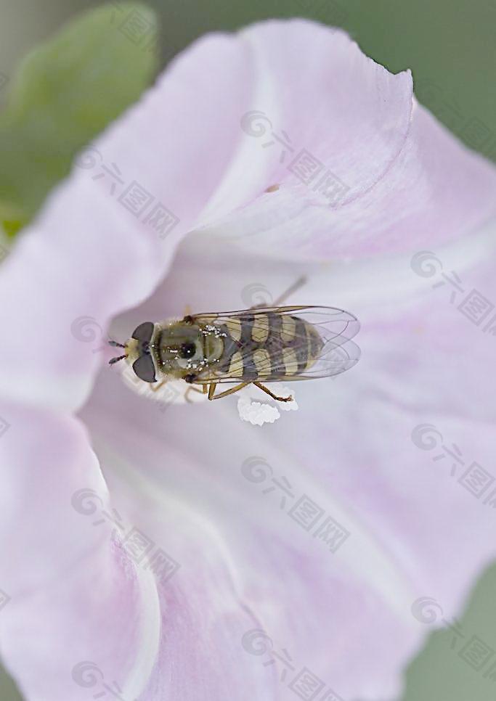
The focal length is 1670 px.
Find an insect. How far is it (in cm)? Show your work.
Position in the image: (244, 347)
Edges: (111, 360), (353, 342)
Size in the image = √((353 − 111)² + (360 − 342)²) = 243 px
Actual size ≈ 1.1 cm
Distance = focal length × actual size ÷ size in the image = 1670 × 1.1 ÷ 243 = 7.6 cm
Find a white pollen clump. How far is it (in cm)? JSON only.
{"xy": [265, 407], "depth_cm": 7.5}
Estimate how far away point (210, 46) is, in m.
0.061
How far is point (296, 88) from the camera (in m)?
0.064
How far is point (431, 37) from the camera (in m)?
0.098
